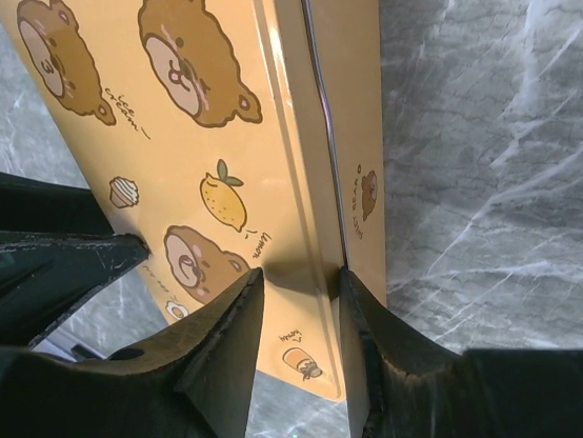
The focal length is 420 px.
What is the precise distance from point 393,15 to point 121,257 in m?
0.145

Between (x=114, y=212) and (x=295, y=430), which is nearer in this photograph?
(x=114, y=212)

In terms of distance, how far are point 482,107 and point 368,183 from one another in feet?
0.153

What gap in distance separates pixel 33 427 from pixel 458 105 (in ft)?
0.471

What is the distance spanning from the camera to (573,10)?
0.111 m

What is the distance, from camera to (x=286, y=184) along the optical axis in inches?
4.66

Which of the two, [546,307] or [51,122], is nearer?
[546,307]

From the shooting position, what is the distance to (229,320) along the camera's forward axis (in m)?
0.099

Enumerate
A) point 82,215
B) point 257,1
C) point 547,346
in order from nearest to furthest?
point 257,1
point 547,346
point 82,215

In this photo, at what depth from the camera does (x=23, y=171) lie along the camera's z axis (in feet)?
1.177

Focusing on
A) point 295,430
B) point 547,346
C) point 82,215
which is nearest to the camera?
point 547,346

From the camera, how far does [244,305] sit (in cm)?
11.6

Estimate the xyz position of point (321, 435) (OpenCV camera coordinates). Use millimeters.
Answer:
(25, 177, 333)

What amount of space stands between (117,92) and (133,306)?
30.4cm

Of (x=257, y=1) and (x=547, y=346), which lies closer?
(x=257, y=1)

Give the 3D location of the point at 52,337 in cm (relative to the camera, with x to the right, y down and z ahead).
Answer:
(-34.9, 17.3, 61.4)

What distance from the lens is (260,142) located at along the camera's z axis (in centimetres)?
11.4

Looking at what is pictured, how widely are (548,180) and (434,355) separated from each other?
0.322 feet

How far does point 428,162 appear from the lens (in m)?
0.158

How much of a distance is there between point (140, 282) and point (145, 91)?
26.1 centimetres

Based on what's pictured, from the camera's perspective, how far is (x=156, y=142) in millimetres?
138

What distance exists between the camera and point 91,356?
1.841ft

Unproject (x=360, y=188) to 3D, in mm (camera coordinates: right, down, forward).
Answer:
(25, -11, 148)
